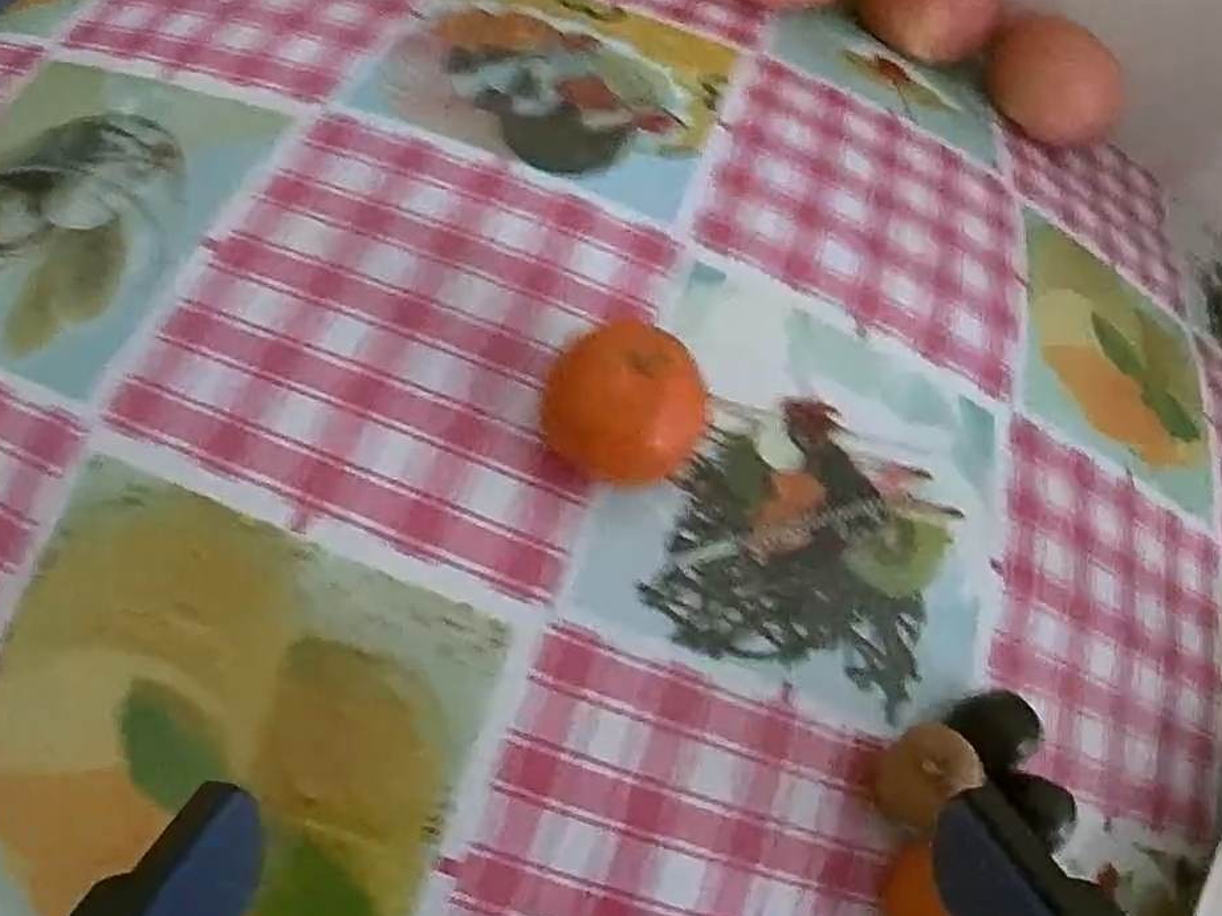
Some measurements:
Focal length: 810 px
I need the width of the tangerine at pixel (627, 410).
(a) 6.2 cm (b) 3.7 cm
Answer:
(b)
Estimate the distance between the camera and the tangerine at pixel (627, 410).
(a) 8.7 cm (b) 17.5 cm
Answer:
(b)
